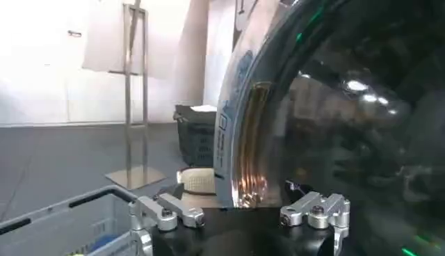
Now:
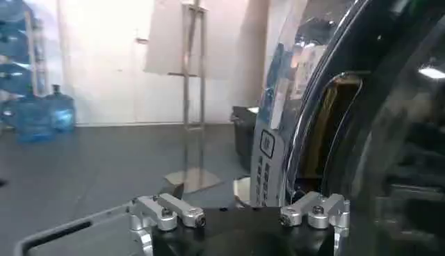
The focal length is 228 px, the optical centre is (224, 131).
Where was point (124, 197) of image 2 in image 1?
[61, 199]
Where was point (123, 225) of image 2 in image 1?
[66, 220]
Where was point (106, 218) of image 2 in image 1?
[47, 215]
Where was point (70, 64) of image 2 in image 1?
out of view
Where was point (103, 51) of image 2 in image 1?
[26, 42]
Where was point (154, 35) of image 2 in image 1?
[94, 31]
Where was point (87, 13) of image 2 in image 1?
out of view
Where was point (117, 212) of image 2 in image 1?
[59, 208]
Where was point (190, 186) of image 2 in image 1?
[134, 183]
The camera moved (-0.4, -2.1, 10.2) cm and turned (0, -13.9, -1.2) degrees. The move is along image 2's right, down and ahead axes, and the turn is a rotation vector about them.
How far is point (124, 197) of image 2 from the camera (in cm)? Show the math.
Match in image 1: (61, 199)
Lens distortion: small
Without the rotation = (61, 199) rotated by (0, 13.9, 1.2) degrees = (132, 188)
Disparity in y = 188 - 197 = -9 px, too small to triangulate
Estimated depth: about 121.3 cm
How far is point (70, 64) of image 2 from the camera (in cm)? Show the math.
Match in image 1: out of view, so can't triangulate
Estimated depth: about 259.6 cm
